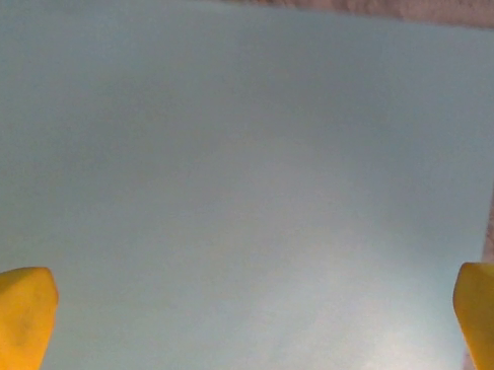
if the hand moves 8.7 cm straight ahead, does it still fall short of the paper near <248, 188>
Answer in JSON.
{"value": false}
